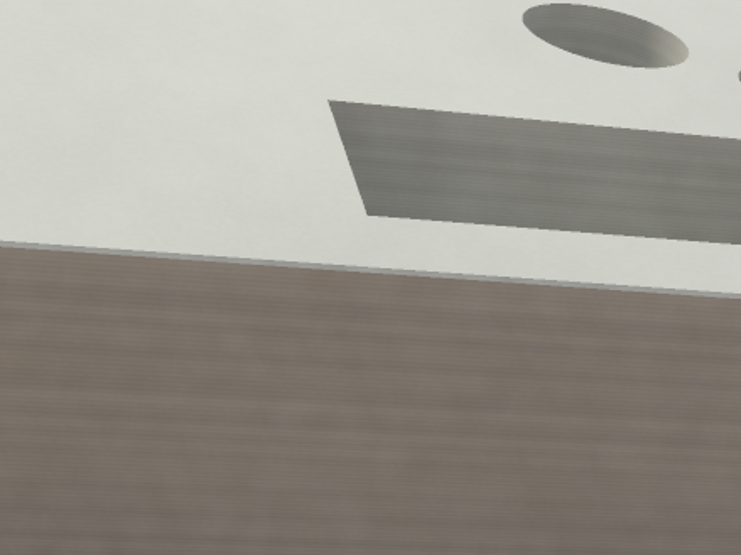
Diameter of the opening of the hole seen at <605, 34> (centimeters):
3.1 centimeters
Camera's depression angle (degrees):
29 degrees
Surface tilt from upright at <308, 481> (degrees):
0 degrees
